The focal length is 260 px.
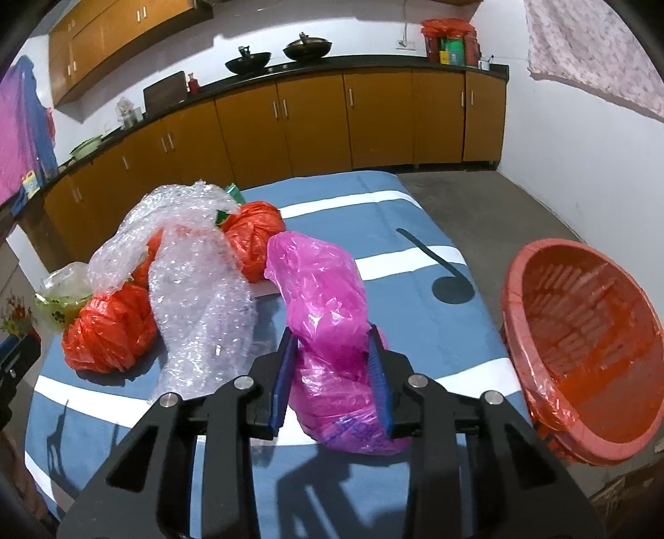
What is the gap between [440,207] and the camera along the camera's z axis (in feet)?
4.048

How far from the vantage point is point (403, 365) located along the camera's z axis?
0.084 meters

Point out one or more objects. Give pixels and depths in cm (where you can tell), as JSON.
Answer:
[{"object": "red basket", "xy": [581, 332]}, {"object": "crumpled pink bag", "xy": [328, 299], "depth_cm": 10.4}]

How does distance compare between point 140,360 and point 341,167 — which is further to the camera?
point 341,167

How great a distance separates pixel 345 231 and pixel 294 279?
0.554 ft

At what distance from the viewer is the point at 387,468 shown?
0.104 meters

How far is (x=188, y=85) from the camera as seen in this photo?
1.375 m

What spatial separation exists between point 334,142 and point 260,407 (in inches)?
61.39

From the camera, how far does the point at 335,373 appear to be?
0.094m

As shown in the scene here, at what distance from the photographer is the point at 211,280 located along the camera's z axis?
15.3 centimetres

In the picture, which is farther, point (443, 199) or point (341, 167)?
point (341, 167)

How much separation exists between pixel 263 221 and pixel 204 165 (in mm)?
1519

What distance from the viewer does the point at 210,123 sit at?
1216 millimetres

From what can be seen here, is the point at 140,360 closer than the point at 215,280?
No

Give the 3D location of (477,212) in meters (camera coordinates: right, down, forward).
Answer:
(0.768, -0.298, 1.169)

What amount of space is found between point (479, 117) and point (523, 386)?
1803mm

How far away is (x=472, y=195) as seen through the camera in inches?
51.75

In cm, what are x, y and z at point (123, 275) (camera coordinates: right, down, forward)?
(-14.7, 0.4, 13.6)
